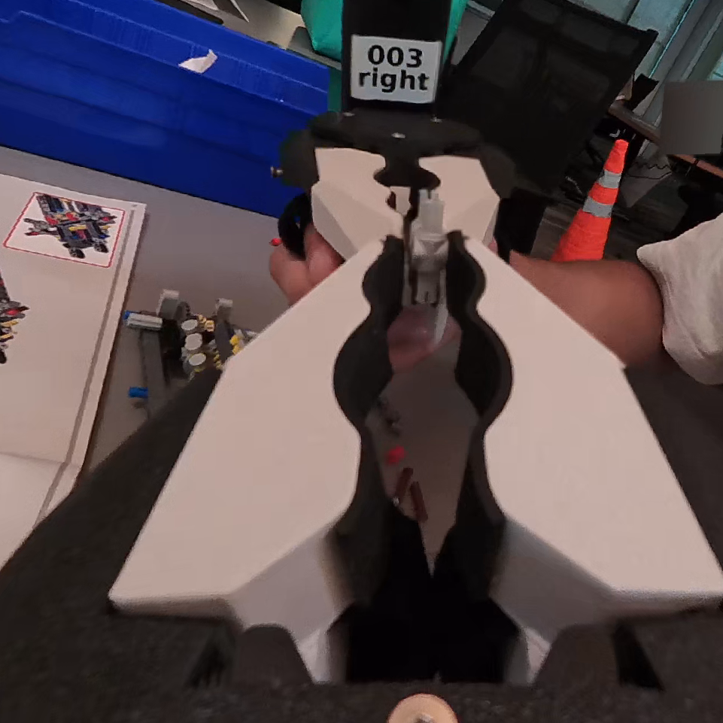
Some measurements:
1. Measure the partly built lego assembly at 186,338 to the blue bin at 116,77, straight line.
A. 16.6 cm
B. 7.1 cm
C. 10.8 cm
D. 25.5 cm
D.
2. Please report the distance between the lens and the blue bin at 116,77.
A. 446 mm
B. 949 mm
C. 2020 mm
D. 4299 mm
A.
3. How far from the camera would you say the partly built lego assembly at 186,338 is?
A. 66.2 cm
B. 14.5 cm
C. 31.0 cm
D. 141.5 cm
C.
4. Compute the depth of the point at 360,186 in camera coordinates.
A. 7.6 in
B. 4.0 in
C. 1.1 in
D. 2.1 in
A.
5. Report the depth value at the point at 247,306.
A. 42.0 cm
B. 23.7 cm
A.
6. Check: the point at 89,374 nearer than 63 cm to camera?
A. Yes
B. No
A.
